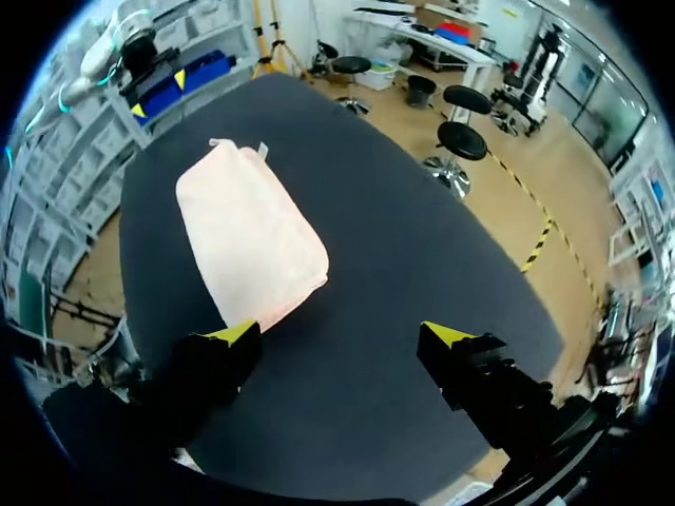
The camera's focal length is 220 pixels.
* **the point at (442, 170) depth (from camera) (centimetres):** 130.0
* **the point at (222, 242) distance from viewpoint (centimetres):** 32.2
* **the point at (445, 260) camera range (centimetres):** 32.1
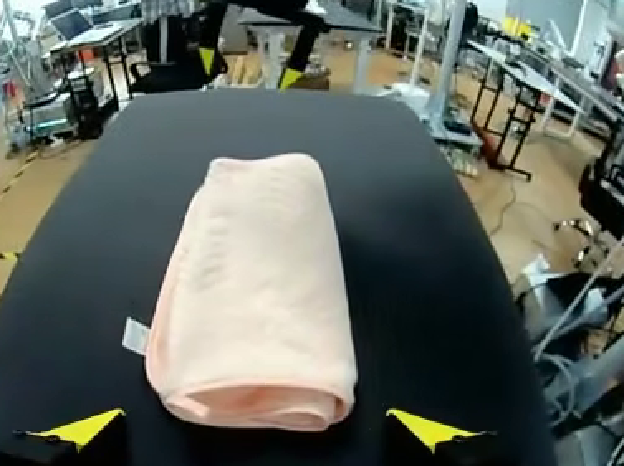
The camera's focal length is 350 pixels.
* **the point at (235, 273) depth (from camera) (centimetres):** 33.5
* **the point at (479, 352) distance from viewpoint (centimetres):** 35.1
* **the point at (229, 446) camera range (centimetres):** 25.1
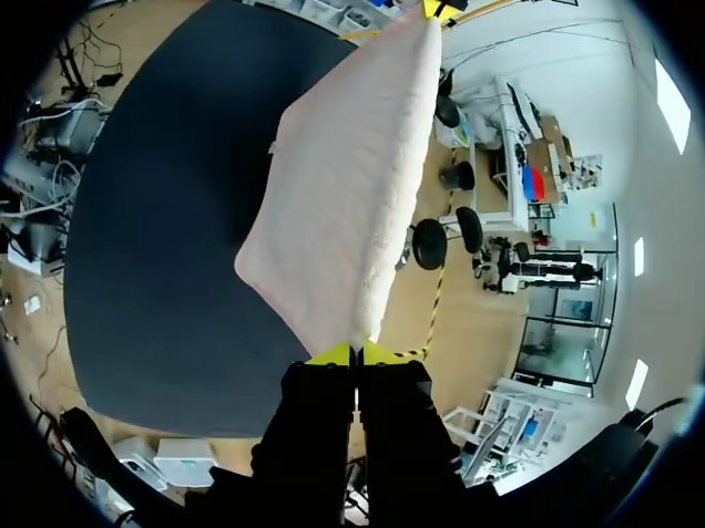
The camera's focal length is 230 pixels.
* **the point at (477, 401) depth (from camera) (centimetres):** 272.5
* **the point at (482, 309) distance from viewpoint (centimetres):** 248.0
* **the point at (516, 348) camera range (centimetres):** 353.6
